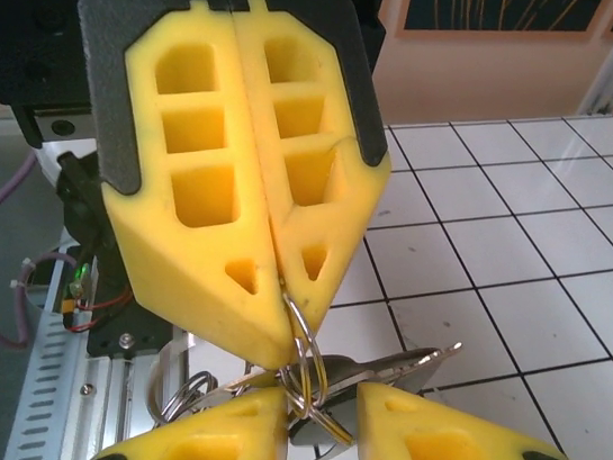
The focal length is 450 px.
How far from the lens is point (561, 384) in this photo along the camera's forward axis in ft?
1.30

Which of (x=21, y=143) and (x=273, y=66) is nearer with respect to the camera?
(x=273, y=66)

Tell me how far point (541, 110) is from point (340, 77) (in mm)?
847

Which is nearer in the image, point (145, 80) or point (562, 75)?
point (145, 80)

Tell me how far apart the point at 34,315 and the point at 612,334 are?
22.33 inches

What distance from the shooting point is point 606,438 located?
1.200 ft

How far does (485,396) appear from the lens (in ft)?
1.27

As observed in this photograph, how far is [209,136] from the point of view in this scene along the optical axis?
8.1 cm

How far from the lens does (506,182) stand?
23.58 inches

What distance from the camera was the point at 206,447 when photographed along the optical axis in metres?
0.07

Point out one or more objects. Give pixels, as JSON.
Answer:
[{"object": "flat silver key", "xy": [403, 364]}, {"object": "thin wire keyring", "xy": [308, 364]}]

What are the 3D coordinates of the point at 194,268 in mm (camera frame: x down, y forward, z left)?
(6, 70, 18)

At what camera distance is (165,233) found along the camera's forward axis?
70 mm

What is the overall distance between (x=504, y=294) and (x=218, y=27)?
0.46 meters

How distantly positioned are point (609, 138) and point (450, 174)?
302 mm

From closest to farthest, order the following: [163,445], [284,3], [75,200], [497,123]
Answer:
[163,445]
[284,3]
[75,200]
[497,123]

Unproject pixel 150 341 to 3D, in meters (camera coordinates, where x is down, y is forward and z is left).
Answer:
(0.101, 0.400, 0.141)

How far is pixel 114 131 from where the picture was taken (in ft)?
0.24
